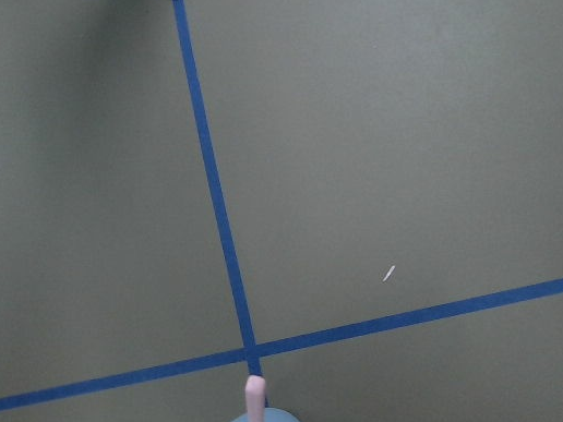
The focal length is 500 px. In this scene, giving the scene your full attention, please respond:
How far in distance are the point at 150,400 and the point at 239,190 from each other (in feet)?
0.60

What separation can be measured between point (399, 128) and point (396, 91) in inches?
1.24

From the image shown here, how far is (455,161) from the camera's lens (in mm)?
396

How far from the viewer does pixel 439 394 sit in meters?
0.38

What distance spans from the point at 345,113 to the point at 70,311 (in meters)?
0.28

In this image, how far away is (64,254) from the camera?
437mm

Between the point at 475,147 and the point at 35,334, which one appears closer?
the point at 475,147

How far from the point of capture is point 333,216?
1.330 ft

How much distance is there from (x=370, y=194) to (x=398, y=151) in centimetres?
4.2

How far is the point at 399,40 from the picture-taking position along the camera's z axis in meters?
0.41

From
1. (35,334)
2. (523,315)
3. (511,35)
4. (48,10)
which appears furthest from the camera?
(48,10)

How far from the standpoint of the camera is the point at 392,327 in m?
0.39

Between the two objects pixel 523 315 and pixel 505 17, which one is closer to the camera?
pixel 523 315

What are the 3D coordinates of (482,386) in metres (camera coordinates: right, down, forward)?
(0.147, 0.128, 0.374)

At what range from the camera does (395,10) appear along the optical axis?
1.374 ft

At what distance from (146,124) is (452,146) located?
258mm

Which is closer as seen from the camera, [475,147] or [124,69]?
[475,147]

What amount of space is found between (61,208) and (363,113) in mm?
274

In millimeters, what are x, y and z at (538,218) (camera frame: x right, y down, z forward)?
(193, 6, 382)

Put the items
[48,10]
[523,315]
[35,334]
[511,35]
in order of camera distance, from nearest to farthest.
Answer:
[523,315], [511,35], [35,334], [48,10]

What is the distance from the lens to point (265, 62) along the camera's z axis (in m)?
0.43

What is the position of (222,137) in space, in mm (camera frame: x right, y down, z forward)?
(-51, -62, 428)

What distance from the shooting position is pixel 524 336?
0.37 metres
